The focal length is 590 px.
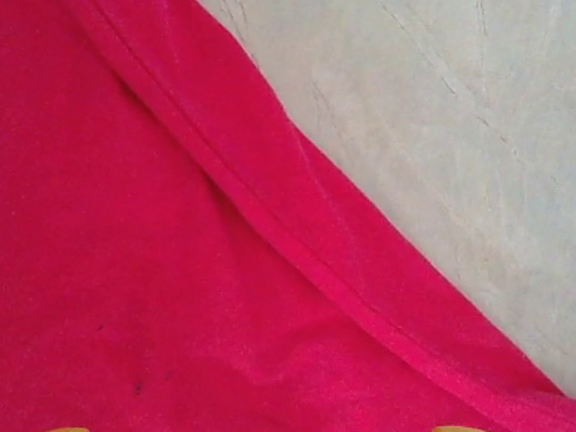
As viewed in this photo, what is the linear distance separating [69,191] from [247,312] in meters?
0.075

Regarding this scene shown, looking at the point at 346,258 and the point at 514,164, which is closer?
the point at 346,258

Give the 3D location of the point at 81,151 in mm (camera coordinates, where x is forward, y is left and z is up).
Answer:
(170, 61, 19)

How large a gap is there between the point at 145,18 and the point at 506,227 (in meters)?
0.193

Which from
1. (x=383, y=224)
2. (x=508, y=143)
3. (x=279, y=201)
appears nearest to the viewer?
(x=279, y=201)

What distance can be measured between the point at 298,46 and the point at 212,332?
105 millimetres

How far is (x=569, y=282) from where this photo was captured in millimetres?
315

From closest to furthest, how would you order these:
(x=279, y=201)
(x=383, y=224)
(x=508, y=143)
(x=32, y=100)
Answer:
(x=32, y=100) < (x=279, y=201) < (x=383, y=224) < (x=508, y=143)

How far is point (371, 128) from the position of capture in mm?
232

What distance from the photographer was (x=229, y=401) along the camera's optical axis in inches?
8.13

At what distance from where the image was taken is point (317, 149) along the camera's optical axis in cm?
21.7

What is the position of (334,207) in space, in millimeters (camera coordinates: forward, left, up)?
(214, -17, 3)

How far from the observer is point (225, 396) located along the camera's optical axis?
0.675 feet

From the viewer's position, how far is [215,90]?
188mm

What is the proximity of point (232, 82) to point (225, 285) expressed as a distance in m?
0.068

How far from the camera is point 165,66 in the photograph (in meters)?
0.178

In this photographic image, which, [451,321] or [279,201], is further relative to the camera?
[451,321]

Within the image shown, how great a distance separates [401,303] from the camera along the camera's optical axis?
0.242m

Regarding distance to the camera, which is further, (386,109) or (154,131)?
(386,109)

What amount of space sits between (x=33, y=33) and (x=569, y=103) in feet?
0.815

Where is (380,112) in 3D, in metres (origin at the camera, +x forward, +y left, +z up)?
(0.233, -0.036, 0.040)

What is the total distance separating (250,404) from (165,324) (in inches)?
1.86

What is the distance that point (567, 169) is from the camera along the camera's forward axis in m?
0.301
